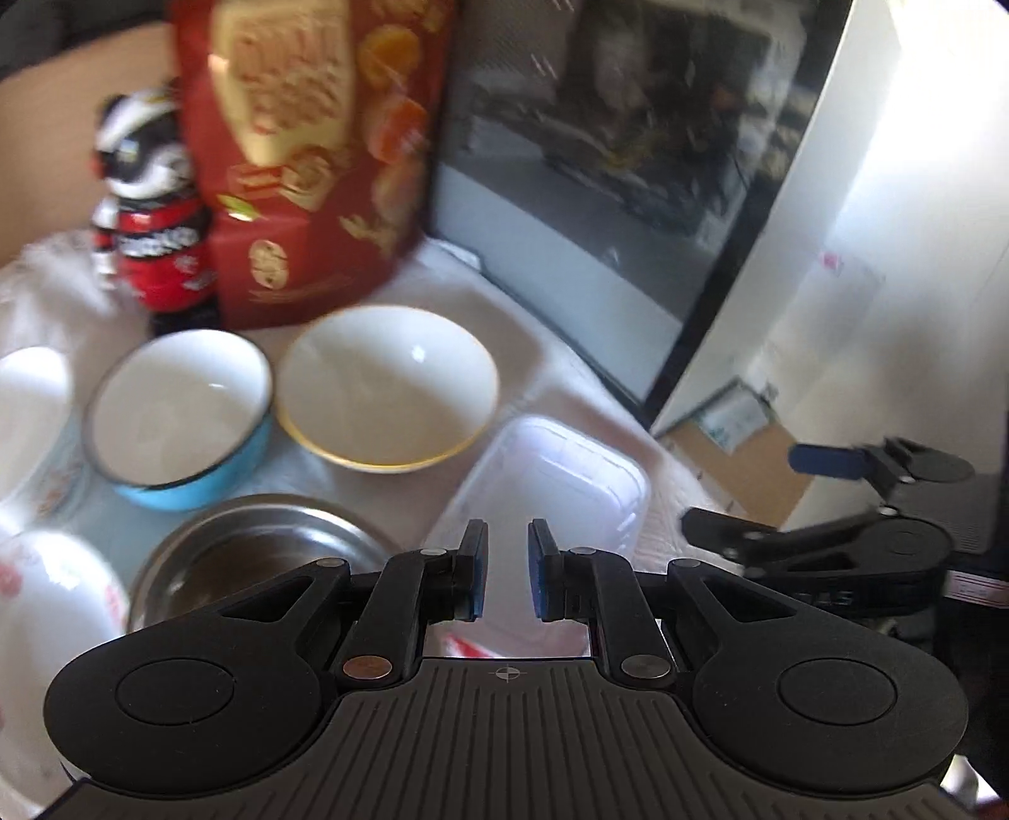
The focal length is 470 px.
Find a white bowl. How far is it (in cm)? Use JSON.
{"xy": [379, 388], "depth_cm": 35.4}
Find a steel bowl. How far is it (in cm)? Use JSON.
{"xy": [250, 539], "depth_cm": 23.0}
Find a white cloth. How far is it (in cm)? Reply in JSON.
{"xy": [110, 325], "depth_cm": 33.0}
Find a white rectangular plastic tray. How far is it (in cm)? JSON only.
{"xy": [541, 468], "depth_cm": 35.3}
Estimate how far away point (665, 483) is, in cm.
35.8
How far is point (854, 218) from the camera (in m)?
0.323
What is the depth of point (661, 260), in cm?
30.4
